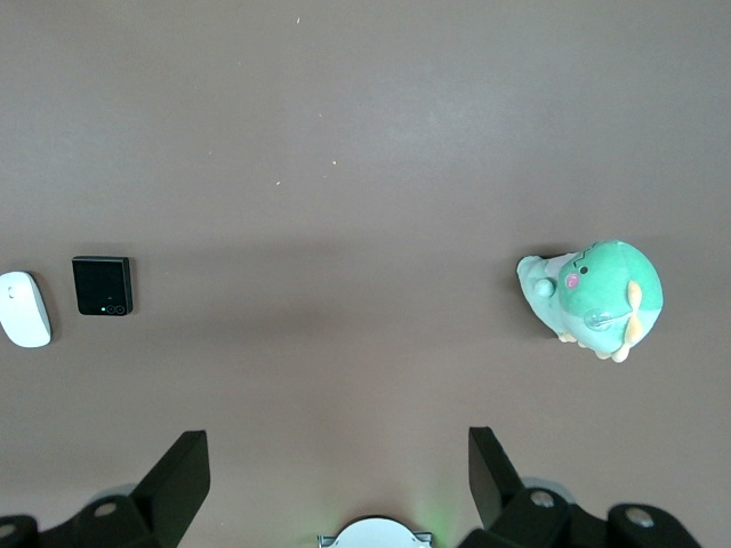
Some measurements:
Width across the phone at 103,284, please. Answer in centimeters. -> about 7.8 cm
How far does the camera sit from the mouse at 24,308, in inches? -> about 24.2 in
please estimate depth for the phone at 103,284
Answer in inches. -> about 24.1 in
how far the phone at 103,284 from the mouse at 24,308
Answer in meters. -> about 0.118 m
